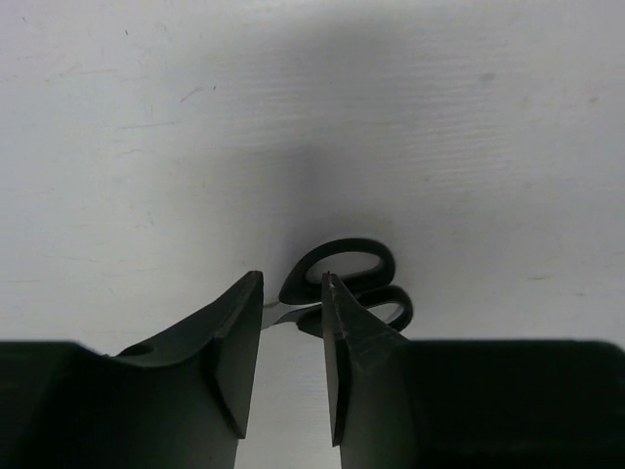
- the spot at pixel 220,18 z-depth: 13.7 cm
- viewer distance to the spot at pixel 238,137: 16.0 cm
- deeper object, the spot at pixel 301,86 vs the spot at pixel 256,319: the spot at pixel 301,86
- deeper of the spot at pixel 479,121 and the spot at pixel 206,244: the spot at pixel 206,244
